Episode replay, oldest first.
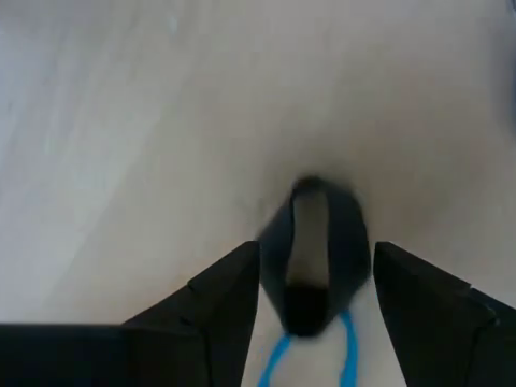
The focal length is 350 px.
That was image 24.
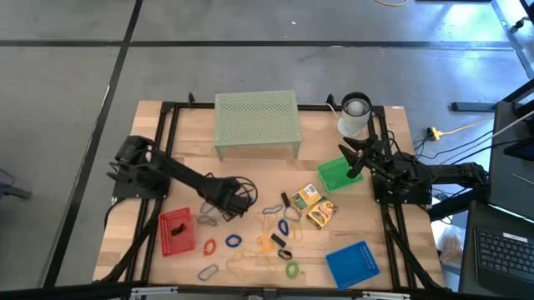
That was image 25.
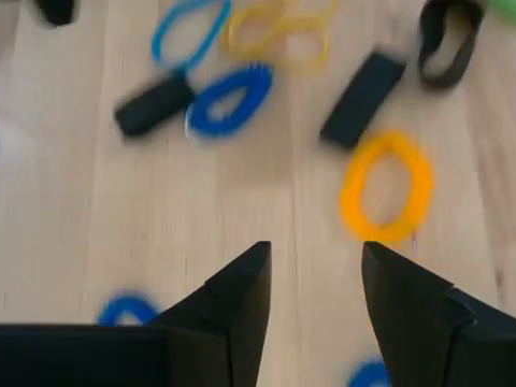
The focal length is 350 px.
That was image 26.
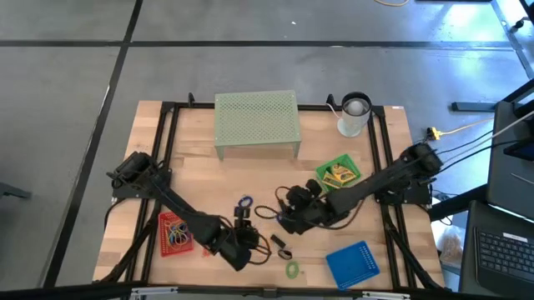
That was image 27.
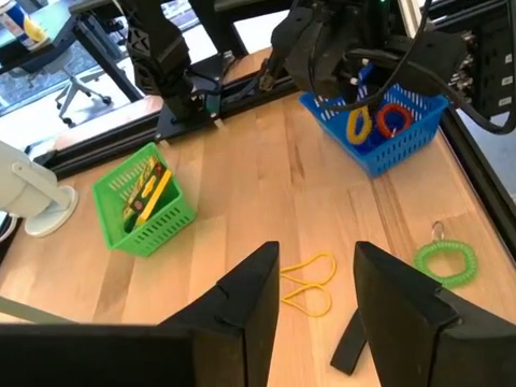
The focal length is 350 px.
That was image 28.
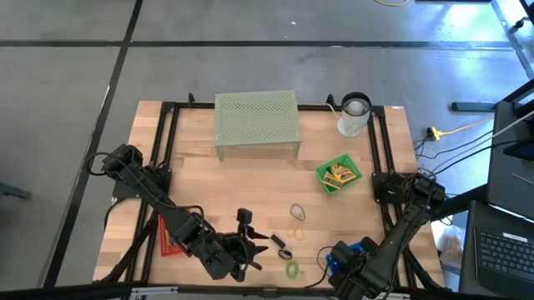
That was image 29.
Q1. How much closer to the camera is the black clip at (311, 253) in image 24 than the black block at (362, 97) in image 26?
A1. 0.081 m.

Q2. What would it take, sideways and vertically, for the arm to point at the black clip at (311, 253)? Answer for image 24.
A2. Left: 0.002 m; up: 0.005 m.

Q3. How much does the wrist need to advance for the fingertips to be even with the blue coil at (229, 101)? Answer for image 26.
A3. Approx. 0.130 m.

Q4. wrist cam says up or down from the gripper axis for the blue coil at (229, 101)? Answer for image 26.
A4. Up.

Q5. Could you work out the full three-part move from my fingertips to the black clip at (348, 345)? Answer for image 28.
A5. Right: 0.046 m; down: 0.170 m; forward: 0.145 m.

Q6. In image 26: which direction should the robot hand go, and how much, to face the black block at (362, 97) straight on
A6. Right: 0.031 m; up: 0.042 m.

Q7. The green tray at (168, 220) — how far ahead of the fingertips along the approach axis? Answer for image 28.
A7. Approx. 0.314 m.

